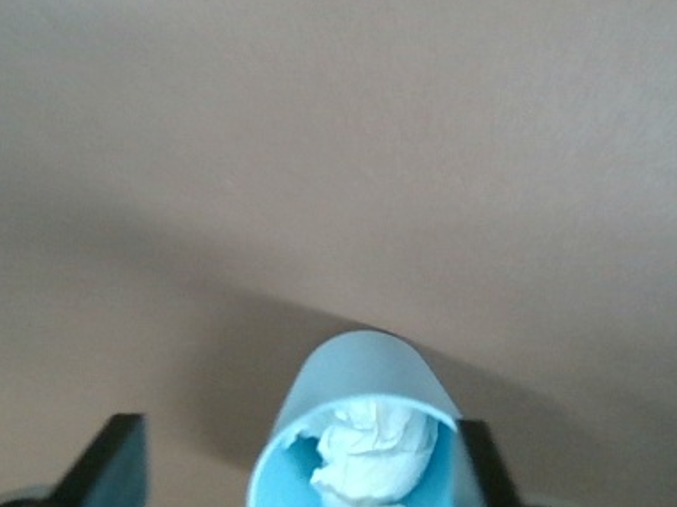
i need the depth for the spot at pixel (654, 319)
Close to 27.9 centimetres.
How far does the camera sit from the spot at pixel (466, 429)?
I'd estimate 15.0 centimetres.
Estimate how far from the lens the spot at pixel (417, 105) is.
I'd estimate 25.9 centimetres.
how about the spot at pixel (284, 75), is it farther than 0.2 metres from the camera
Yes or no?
yes
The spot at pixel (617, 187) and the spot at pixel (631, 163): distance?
Straight line: 1.0 centimetres.
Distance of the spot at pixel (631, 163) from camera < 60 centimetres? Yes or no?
yes
